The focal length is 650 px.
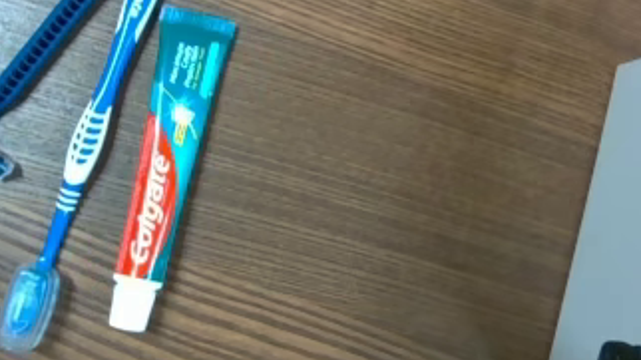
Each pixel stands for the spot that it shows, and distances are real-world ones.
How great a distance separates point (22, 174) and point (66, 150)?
0.022 m

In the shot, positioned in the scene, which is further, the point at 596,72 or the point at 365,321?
the point at 596,72

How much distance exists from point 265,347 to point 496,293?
11.2 centimetres

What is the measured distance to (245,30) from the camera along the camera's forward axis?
30.0 cm

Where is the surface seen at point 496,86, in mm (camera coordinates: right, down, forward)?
(86, -46, 320)

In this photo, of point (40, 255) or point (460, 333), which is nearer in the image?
point (40, 255)

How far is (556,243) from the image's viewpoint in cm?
32.2

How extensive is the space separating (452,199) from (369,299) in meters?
0.062

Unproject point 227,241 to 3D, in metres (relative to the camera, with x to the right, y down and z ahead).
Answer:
(-0.043, 0.028, 0.296)

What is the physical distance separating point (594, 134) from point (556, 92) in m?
0.028

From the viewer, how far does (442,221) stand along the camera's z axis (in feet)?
1.027

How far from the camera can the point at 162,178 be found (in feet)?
0.904

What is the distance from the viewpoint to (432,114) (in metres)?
0.314

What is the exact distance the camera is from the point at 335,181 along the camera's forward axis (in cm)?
30.5

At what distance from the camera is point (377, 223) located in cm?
30.8

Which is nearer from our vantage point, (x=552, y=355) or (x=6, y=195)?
(x=6, y=195)

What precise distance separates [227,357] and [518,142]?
172 mm

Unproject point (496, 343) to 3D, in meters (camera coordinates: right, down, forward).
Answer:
(0.083, 0.077, 0.315)

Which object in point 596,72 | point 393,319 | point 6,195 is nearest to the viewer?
point 6,195

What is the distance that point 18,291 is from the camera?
26.6cm

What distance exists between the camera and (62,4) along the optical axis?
280 mm

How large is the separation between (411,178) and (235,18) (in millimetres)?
112

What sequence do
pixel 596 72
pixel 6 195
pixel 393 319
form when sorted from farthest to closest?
1. pixel 596 72
2. pixel 393 319
3. pixel 6 195
